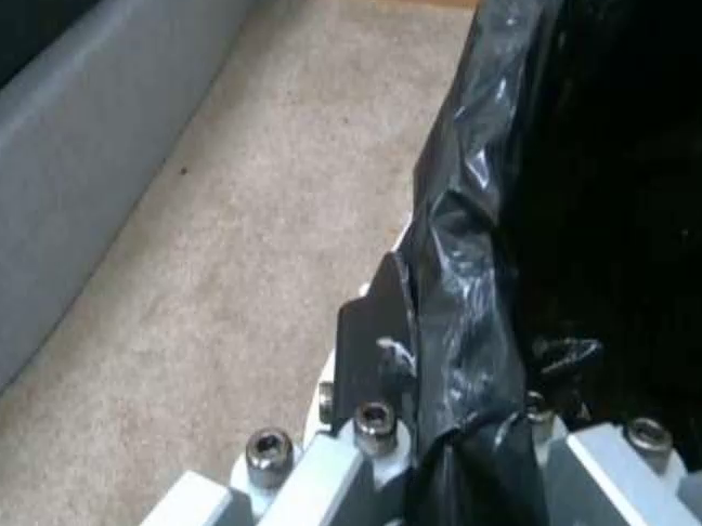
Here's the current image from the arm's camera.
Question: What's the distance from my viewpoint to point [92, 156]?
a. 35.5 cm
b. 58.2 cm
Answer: b

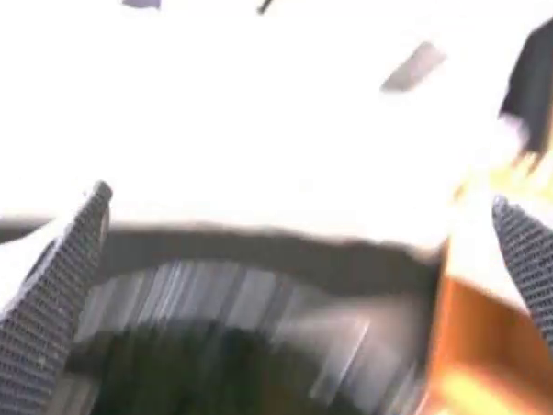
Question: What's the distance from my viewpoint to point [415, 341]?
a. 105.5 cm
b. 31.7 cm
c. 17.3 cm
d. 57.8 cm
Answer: a

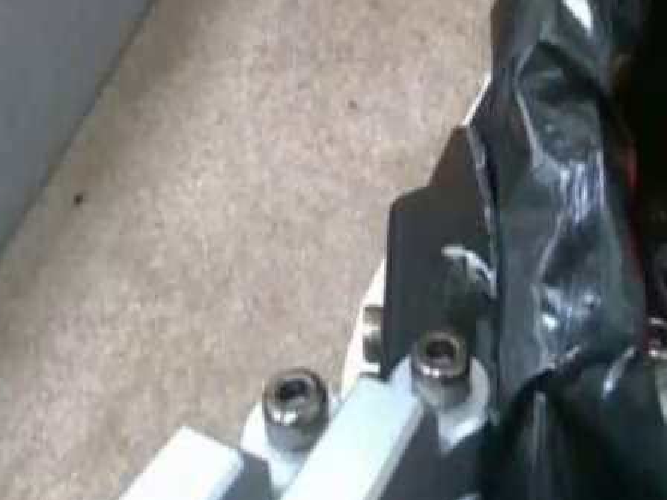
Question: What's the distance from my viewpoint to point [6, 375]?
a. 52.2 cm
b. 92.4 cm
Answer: a

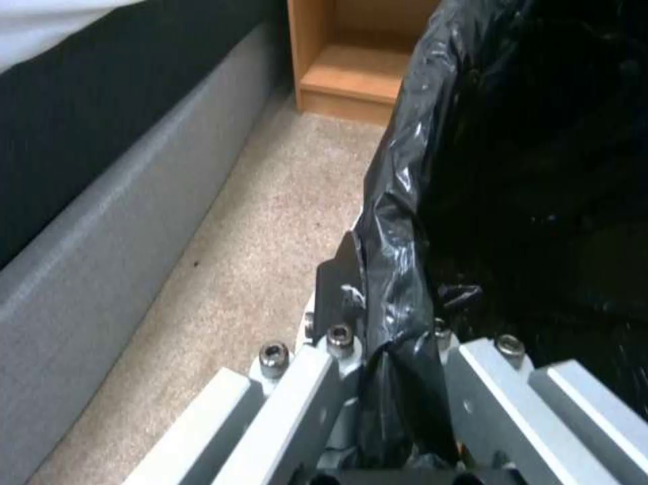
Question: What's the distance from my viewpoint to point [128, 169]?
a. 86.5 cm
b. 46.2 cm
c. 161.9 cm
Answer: b

